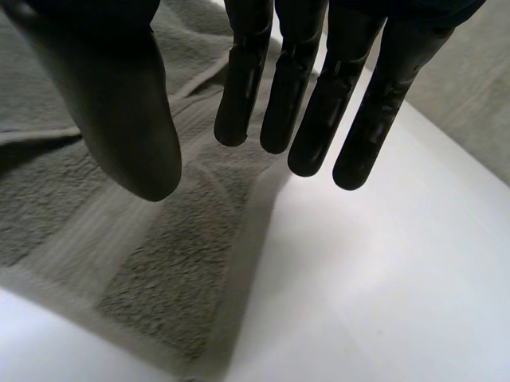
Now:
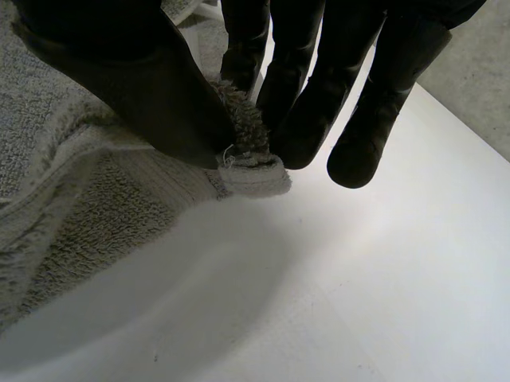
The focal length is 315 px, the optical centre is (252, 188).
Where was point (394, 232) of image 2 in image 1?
[480, 343]
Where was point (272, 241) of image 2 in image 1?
[356, 365]
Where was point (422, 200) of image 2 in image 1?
[498, 294]
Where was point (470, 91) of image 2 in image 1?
out of view
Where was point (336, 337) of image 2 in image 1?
out of view
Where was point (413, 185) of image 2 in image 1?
[484, 274]
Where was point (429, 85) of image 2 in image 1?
[473, 148]
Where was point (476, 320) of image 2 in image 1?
out of view
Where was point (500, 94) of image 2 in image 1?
out of view
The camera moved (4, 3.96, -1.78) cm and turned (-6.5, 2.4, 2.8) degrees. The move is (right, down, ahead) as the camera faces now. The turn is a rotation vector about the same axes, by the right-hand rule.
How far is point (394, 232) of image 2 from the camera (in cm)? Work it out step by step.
Same point in image 1: (480, 343)
Lens distortion: small
Without the rotation = (480, 343) rotated by (6.5, -2.4, -2.8) degrees = (457, 287)
Shift in x = 457 - 394 = 63 px
Pixels from centre = 457 - 252 = 205 px
Depth = (focal length * move right - pixels from centre * move ahead) / shift = (315 * 4 - 205 * (-1.78)) / 63 = (1260 - (-364.9)) / 63 = 1624.9 / 63 = 25.8 cm
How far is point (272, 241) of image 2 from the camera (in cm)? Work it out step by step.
Same point in image 1: (356, 365)
Lens distortion: small
Without the rotation = (356, 365) rotated by (6.5, -2.4, -2.8) degrees = (344, 314)
Shift in y = 314 - 241 = 73 px
Pixels from centre = 314 - 188 = 126 px
Depth = (focal length * move down - pixels from centre * move ahead) / shift = (315 * 3.96 - 126 * (-1.78)) / 73 = (1247.4 - (-224.28)) / 73 = 1471.68 / 73 = 20.2 cm
